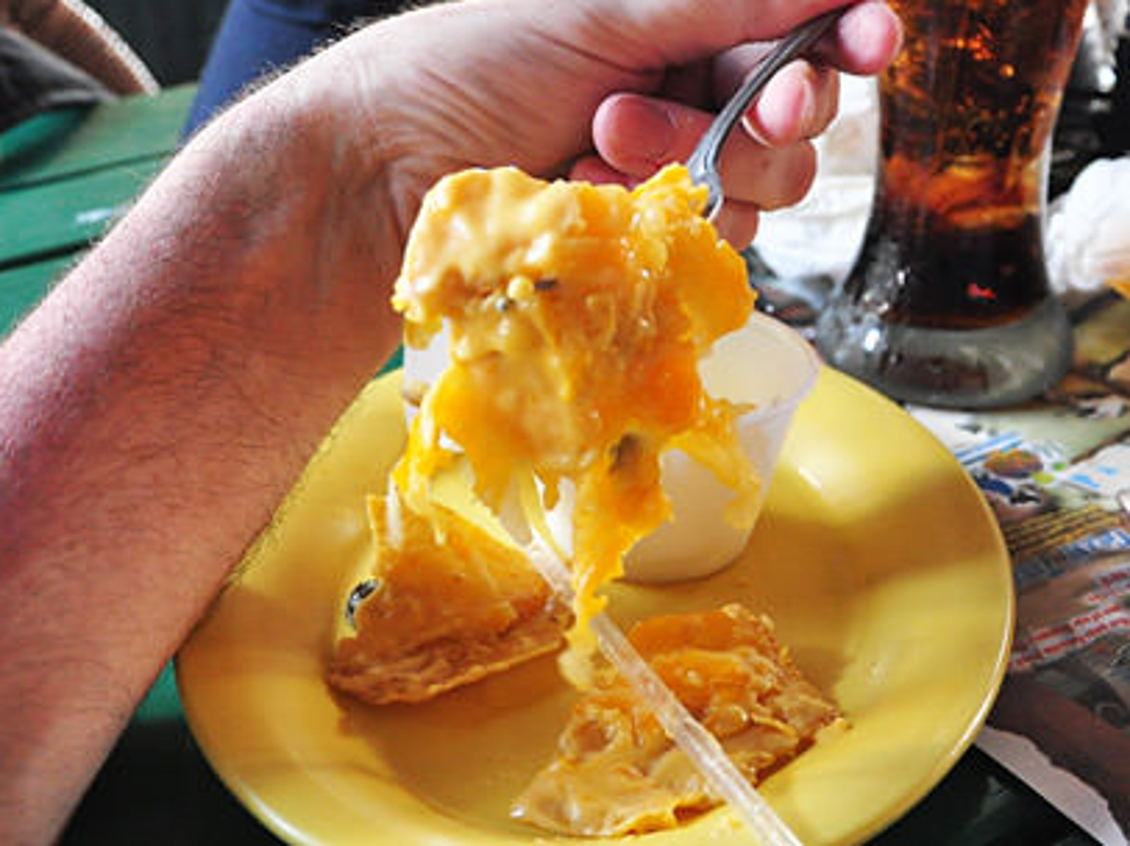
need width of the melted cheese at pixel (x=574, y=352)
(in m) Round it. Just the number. 0.07
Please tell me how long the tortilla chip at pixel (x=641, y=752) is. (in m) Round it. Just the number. 0.07
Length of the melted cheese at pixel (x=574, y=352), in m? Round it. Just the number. 0.11
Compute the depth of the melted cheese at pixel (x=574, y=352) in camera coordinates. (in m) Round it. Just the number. 0.43
